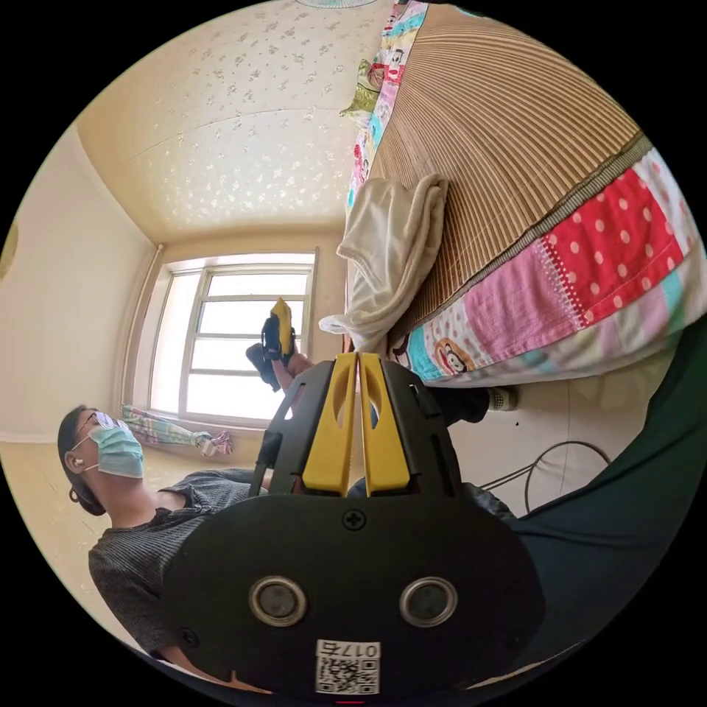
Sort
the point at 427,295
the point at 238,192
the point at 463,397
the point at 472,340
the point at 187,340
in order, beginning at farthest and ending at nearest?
1. the point at 187,340
2. the point at 238,192
3. the point at 463,397
4. the point at 427,295
5. the point at 472,340

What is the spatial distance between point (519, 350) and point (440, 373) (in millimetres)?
167

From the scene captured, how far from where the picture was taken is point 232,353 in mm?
2141

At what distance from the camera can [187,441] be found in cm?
156.0

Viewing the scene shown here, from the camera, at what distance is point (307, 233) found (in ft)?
7.31

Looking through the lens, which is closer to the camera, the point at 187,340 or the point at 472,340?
the point at 472,340

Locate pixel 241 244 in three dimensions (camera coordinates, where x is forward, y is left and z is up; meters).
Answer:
(2.123, 1.405, 1.441)

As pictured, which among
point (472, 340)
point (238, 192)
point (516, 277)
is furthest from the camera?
point (238, 192)

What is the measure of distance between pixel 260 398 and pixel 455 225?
2.27 metres

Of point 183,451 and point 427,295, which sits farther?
point 183,451

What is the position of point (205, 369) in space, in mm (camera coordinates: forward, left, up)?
(2058, 1732, -108)

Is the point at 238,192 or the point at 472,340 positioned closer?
the point at 472,340

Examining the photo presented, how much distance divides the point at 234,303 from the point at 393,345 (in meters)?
2.45

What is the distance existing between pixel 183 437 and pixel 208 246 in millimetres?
2311

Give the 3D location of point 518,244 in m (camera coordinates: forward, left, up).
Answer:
(0.136, -0.153, 0.107)

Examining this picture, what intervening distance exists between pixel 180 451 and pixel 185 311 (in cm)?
174.6

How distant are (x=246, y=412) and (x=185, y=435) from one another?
715mm

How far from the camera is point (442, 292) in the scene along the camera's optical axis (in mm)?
289

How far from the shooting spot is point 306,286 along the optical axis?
7.717 ft

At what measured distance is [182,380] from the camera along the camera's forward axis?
195.7 cm

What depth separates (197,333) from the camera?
209.7 centimetres

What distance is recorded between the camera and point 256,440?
184.2cm

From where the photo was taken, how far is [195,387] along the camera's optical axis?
2.01 m
